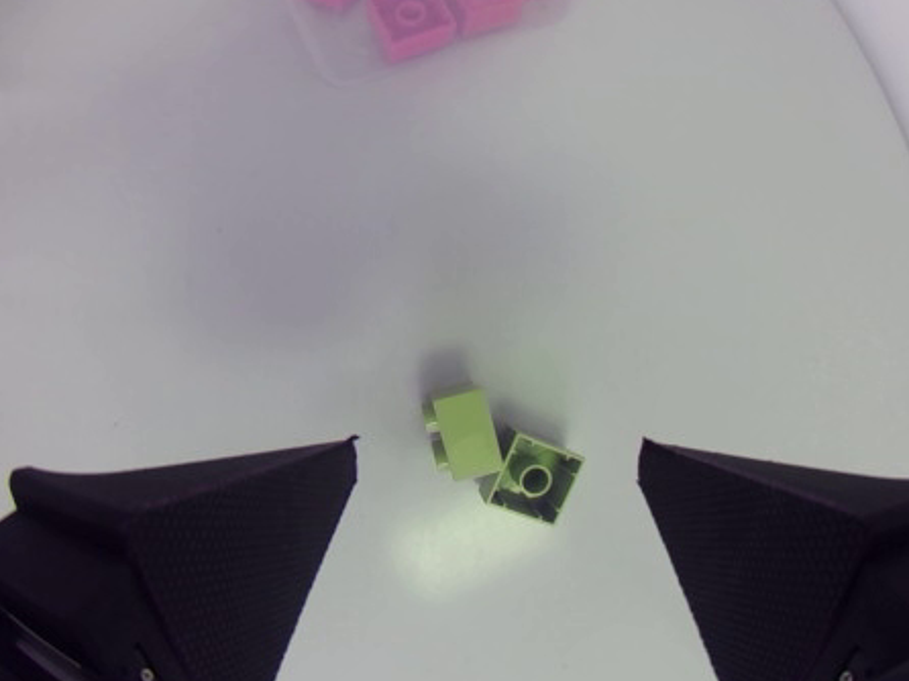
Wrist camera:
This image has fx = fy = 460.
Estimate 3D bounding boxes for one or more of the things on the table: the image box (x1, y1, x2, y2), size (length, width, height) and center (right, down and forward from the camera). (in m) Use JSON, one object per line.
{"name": "green toy brick", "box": [424, 387, 503, 479], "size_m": [0.032, 0.023, 0.031], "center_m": [0.001, 0.035, 0.180]}

